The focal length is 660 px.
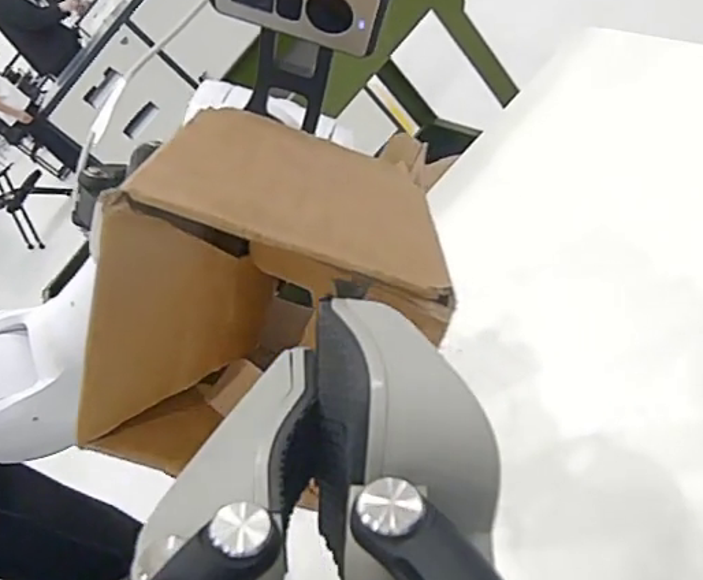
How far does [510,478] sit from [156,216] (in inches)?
15.49

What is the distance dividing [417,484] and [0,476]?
883mm

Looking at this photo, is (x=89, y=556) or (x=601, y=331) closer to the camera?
(x=601, y=331)

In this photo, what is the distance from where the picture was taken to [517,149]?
68.6 centimetres

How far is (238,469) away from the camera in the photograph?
0.09 m

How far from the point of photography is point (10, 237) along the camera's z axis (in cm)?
395.7

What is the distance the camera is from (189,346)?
0.20 meters

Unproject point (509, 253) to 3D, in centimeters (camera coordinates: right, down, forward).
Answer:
(14.3, -3.6, 61.7)

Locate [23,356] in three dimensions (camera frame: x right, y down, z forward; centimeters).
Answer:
(-24.8, 4.8, 48.4)

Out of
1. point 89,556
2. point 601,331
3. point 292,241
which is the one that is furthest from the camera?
point 89,556

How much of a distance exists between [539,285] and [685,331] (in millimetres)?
142

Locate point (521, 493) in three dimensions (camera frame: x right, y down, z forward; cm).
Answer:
(12.2, 14.6, 47.2)

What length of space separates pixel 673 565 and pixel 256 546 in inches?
15.00

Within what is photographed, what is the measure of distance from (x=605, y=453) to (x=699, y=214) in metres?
0.20

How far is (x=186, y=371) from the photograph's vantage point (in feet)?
0.67

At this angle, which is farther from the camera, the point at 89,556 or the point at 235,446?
the point at 89,556

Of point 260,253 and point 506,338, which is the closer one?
point 260,253

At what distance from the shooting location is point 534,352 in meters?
0.54

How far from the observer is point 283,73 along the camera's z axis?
0.983 feet

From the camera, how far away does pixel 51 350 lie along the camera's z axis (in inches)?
18.78

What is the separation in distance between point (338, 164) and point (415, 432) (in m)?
0.15

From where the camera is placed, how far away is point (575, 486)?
0.45m

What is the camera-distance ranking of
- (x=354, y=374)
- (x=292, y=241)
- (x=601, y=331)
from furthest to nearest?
1. (x=601, y=331)
2. (x=292, y=241)
3. (x=354, y=374)
